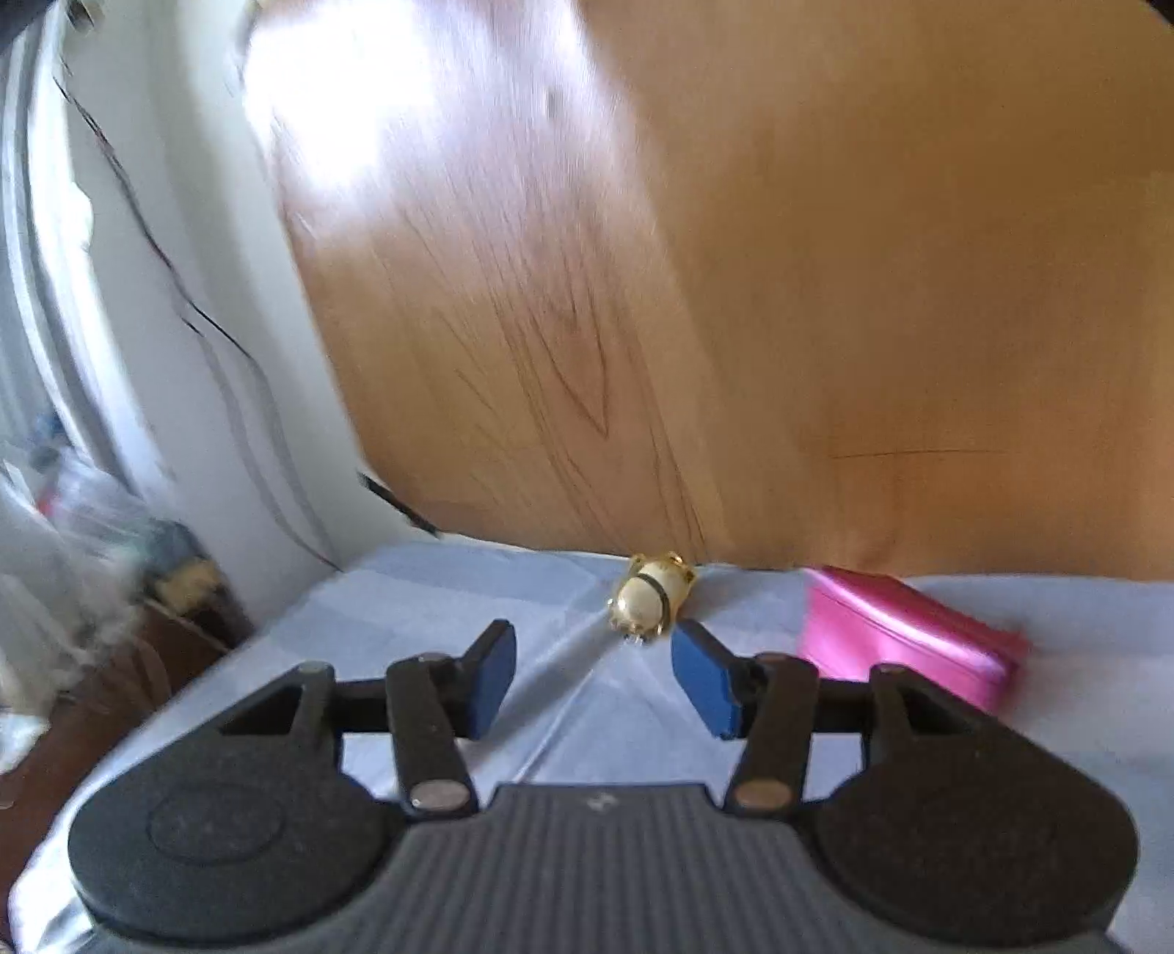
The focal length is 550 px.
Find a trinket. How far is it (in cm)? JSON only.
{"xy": [650, 599], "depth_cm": 29.1}
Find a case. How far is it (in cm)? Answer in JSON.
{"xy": [903, 639], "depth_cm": 17.5}
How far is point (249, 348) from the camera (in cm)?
52.3
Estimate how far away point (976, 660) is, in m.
0.148
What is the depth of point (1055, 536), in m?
0.208
